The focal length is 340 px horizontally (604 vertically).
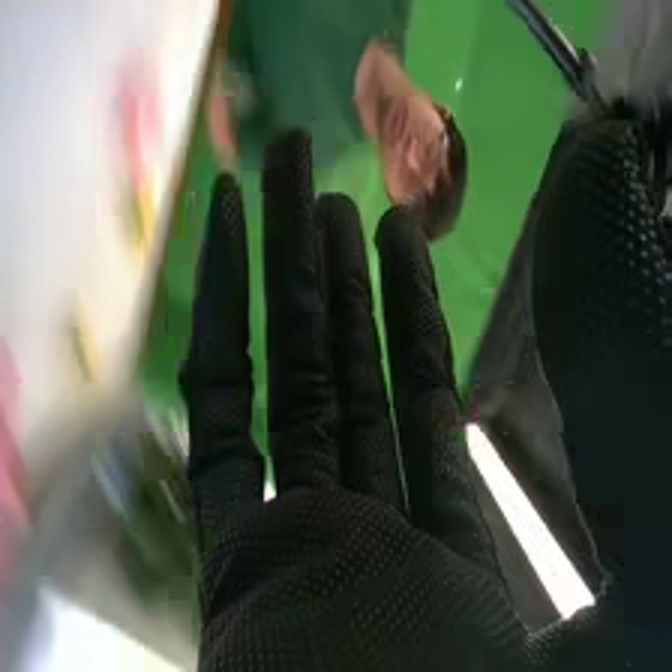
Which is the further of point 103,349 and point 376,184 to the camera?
point 376,184

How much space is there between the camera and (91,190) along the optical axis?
233mm

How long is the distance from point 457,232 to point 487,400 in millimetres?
1283

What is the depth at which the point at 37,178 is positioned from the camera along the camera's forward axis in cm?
18.3

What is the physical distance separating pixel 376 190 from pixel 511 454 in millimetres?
1436

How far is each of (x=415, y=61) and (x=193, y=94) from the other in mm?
1049

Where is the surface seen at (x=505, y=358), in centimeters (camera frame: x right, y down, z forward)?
(116.1, 9.7, 235.9)

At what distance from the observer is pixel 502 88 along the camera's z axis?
1.290 metres

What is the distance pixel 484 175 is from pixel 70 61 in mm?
1362

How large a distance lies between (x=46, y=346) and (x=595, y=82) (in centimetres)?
64.4

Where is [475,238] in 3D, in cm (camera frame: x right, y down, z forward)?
(53.8, -21.2, 133.6)

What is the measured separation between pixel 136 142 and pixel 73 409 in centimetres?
14.9

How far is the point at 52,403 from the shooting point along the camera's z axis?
263 millimetres

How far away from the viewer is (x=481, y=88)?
4.188ft

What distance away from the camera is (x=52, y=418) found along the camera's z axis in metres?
0.270

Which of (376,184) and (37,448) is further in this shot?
(376,184)

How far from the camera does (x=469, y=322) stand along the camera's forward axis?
1.374m

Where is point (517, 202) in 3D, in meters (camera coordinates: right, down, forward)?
(0.711, -0.295, 1.346)

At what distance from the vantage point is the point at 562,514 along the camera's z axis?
69.54 inches

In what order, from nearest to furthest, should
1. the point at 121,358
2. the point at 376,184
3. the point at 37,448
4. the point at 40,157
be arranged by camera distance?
the point at 40,157, the point at 37,448, the point at 121,358, the point at 376,184

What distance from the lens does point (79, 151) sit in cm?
20.9

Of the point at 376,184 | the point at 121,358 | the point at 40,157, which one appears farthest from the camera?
the point at 376,184
